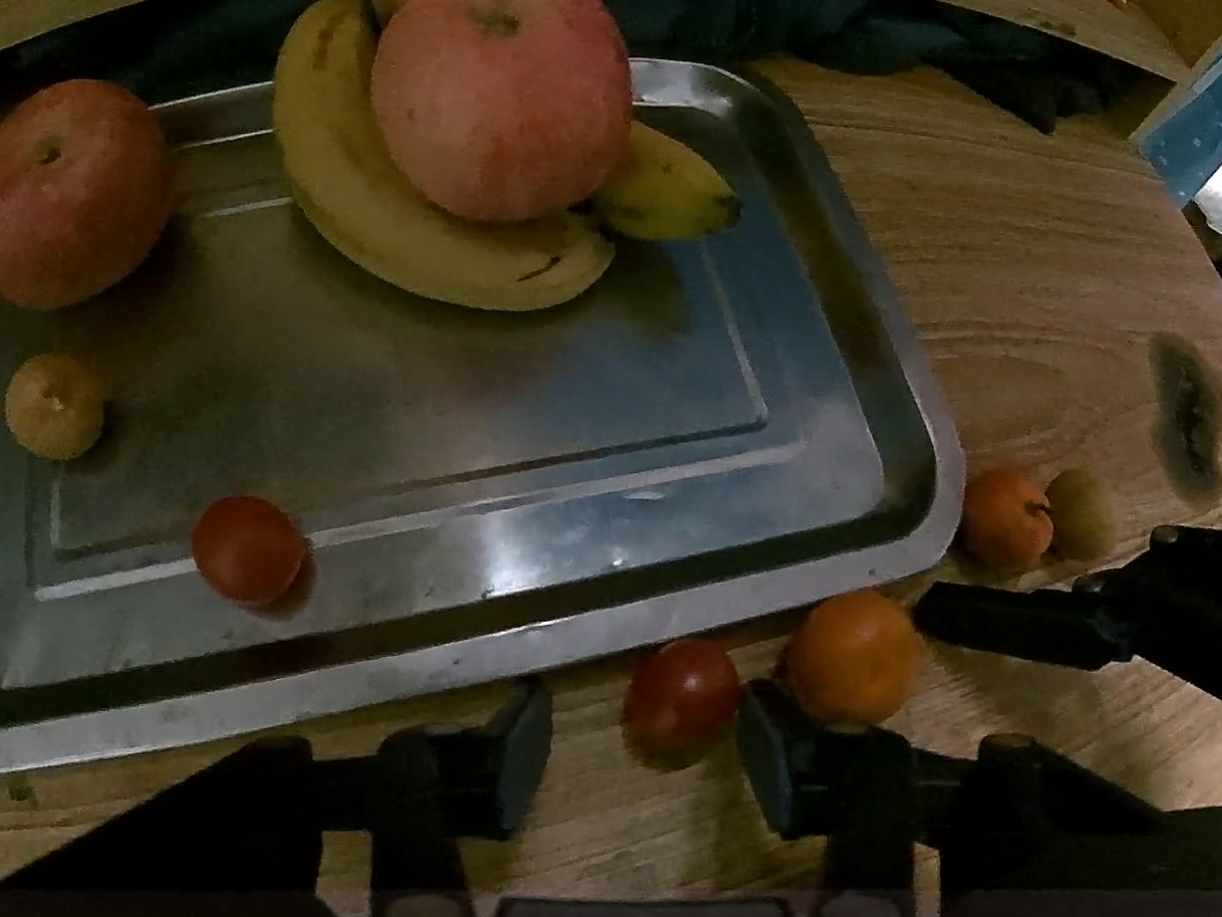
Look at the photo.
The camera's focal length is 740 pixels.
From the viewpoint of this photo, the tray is 218mm away.
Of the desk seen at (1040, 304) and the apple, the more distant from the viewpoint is the desk.
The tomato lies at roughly 158mm from the camera.
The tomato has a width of 28mm.
